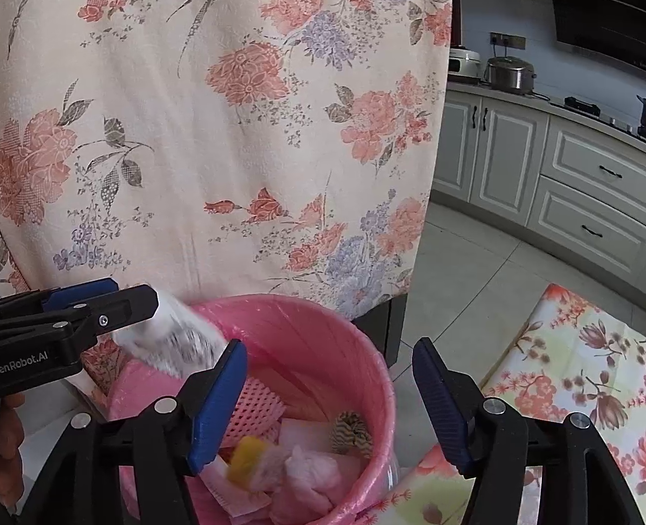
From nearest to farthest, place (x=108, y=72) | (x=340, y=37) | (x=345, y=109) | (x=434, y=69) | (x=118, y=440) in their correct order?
(x=118, y=440) → (x=108, y=72) → (x=340, y=37) → (x=345, y=109) → (x=434, y=69)

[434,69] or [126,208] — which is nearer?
[126,208]

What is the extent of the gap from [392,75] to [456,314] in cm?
99.5

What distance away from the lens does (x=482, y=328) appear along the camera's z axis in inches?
42.31

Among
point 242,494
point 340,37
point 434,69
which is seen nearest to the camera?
point 242,494

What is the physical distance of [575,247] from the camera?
1.224 metres

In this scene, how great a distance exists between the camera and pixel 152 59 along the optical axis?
21.1cm

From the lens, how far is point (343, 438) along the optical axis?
278mm

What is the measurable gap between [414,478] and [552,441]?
0.204 meters

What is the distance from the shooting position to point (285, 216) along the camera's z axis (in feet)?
1.233

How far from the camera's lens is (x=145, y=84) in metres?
0.220

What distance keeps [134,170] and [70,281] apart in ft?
0.400

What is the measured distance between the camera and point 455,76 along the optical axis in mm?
1502

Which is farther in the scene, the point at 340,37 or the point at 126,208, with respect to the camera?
the point at 340,37

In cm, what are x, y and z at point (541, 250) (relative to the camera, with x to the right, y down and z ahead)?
(121.5, -7.1, 142.0)

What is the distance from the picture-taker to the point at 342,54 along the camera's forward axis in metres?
0.333

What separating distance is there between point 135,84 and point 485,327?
1.256m

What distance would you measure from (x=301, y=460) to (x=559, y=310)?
0.381 m

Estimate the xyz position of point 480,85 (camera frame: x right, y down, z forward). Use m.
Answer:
(0.858, -0.983, 1.348)

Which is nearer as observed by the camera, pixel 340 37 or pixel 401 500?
pixel 401 500

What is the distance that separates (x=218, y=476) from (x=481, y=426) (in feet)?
1.023

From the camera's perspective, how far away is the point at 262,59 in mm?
260

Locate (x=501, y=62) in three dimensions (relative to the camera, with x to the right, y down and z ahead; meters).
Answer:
(0.959, -1.095, 1.215)
